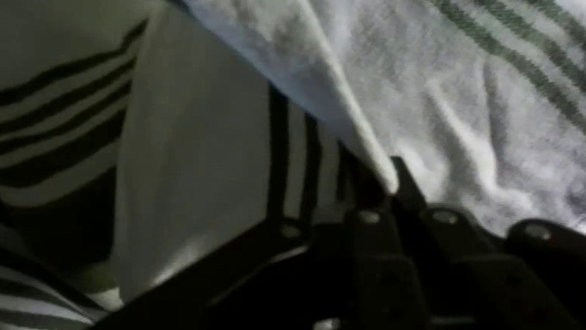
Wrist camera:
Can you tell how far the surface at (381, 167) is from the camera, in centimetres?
Looking through the camera, the surface at (381, 167) is about 14.6 cm away.

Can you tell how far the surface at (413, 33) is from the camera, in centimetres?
Looking through the camera, the surface at (413, 33) is about 23.3 cm away.

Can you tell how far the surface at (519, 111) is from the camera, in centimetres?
Looking through the camera, the surface at (519, 111) is about 25.6 cm away.

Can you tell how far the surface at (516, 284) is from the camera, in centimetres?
Looking through the camera, the surface at (516, 284) is about 9.9 cm away.

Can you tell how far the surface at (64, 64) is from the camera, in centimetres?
Looking through the camera, the surface at (64, 64) is about 19.9 cm away.

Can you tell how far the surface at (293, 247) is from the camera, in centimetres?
Looking through the camera, the surface at (293, 247) is about 11.7 cm away.

